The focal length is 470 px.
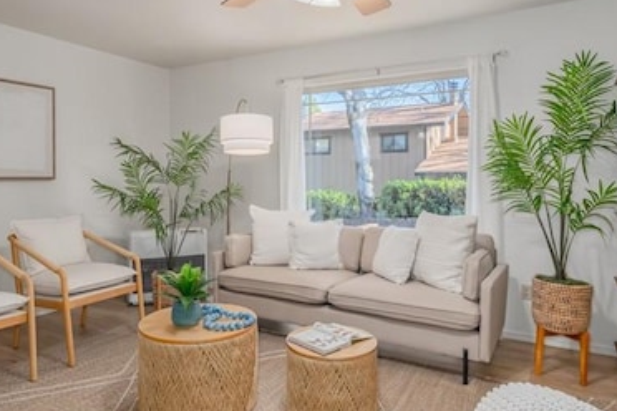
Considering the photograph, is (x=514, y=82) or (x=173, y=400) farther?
(x=514, y=82)

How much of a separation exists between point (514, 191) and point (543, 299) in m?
0.83

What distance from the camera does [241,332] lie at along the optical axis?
91.8 inches

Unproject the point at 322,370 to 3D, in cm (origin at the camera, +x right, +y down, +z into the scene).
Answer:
(6, 76, 223)

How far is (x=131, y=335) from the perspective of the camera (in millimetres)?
3601

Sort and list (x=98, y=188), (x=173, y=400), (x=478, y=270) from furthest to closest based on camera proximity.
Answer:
(x=98, y=188) → (x=478, y=270) → (x=173, y=400)

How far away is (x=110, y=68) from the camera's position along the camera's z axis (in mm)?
4608

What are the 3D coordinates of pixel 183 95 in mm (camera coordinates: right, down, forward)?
(-1418, -1249, 5200)

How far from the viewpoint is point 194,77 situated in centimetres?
510

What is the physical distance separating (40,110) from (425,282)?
346 centimetres

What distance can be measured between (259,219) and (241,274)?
0.53 metres

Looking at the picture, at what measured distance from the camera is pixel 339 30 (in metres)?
3.93

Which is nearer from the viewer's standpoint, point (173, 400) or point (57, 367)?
point (173, 400)

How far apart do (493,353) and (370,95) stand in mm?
2350

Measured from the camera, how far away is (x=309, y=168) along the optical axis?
4.60 meters

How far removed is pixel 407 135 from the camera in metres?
4.12

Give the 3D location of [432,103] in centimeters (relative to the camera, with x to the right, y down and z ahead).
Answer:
(105, -88, 400)

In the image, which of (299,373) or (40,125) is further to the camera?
(40,125)

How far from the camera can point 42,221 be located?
3442 mm

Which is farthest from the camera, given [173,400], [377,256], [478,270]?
[377,256]

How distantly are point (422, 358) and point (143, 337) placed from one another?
1.83m

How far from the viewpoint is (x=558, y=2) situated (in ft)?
10.9

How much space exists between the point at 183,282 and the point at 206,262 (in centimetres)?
234
